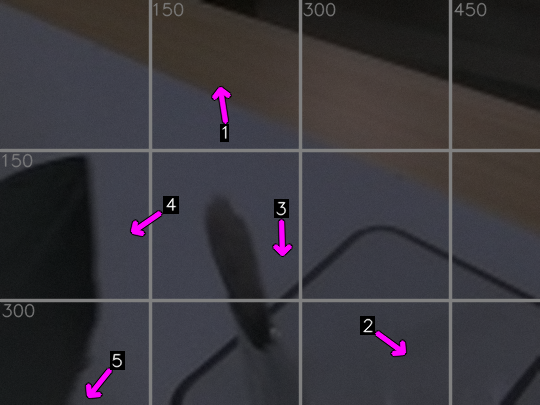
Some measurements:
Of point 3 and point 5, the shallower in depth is point 5.
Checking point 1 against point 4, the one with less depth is point 4.
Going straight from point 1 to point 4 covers fourteen centimetres.
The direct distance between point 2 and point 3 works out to fourteen centimetres.
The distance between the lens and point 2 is seventeen centimetres.
